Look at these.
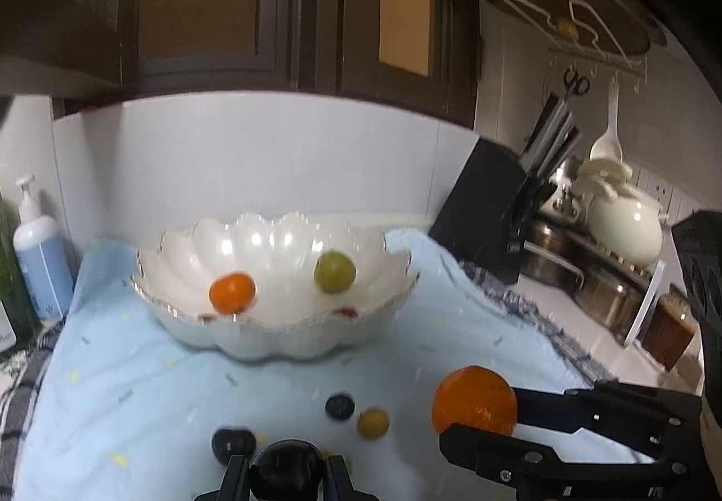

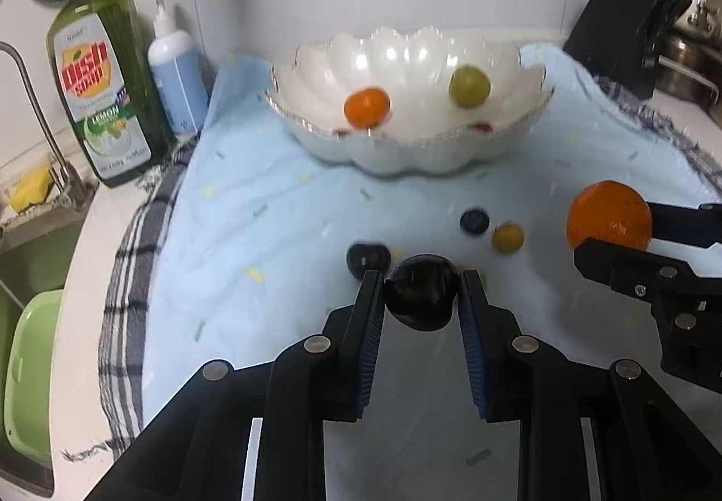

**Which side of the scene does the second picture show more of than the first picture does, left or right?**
Left.

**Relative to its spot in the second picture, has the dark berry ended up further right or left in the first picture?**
Left.

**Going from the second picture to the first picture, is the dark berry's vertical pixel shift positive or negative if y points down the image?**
Positive.

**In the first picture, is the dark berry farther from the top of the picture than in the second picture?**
Yes.

